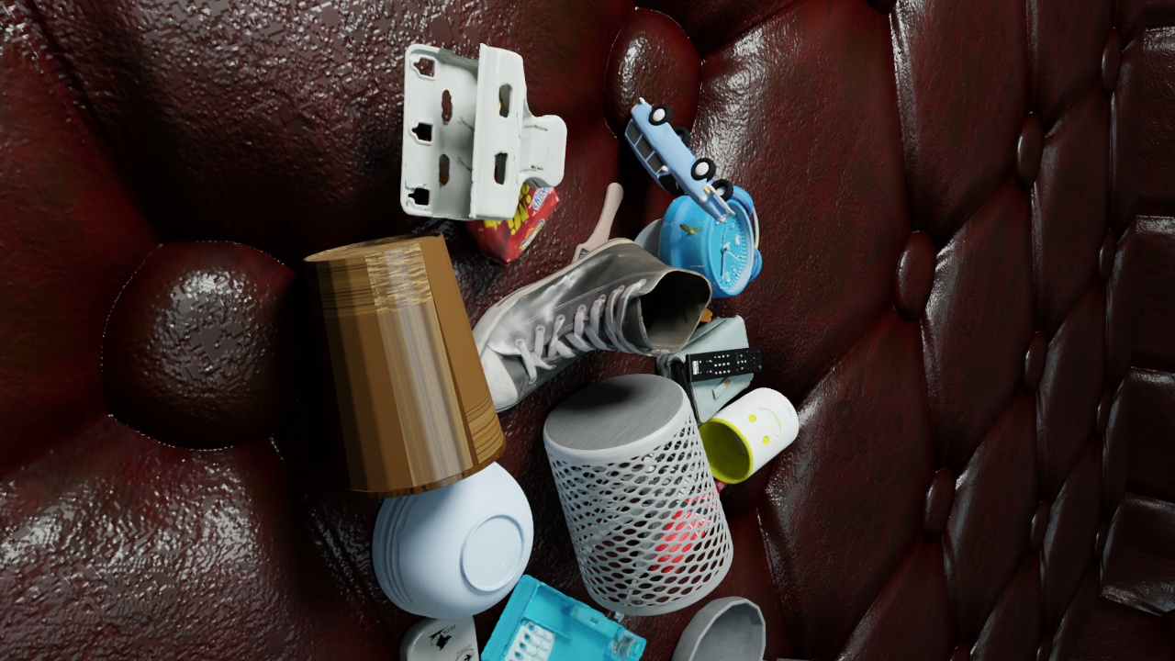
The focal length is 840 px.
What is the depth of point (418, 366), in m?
0.56
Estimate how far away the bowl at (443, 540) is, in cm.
72.7
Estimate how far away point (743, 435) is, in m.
0.97
